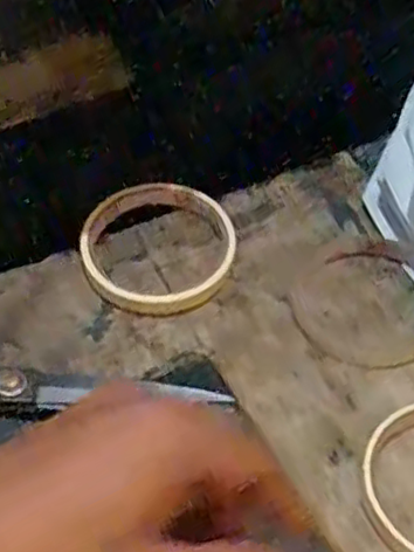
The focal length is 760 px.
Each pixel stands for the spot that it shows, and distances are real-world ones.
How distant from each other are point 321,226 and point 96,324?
14.9 cm

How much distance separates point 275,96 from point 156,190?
0.113 m

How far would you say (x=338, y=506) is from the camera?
13.87 inches

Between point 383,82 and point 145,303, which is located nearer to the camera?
point 145,303

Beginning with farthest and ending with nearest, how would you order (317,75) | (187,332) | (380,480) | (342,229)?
(317,75) → (342,229) → (187,332) → (380,480)

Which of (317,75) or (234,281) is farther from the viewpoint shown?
(317,75)

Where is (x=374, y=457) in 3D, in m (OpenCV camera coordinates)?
(0.081, 0.088, 0.367)

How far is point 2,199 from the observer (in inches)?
21.62

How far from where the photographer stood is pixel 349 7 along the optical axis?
0.477 meters

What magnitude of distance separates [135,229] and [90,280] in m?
0.054

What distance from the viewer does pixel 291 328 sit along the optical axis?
42.7 cm

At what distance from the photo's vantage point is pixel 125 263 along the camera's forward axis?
0.446 meters

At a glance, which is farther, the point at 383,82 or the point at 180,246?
the point at 383,82

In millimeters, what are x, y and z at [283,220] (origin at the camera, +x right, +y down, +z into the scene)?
(46, -33, 471)

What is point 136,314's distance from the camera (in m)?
0.423

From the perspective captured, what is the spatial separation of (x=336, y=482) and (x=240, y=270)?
138 millimetres

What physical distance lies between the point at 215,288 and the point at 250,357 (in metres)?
0.046

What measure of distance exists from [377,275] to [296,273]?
0.149 ft

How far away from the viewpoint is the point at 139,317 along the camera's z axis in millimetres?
422

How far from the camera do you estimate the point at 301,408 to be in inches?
15.49

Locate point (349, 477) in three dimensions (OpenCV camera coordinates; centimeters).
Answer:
(6.8, 9.6, 36.2)

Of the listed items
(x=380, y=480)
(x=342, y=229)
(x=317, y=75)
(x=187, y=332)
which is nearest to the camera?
(x=380, y=480)

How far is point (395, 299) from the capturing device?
0.435 meters
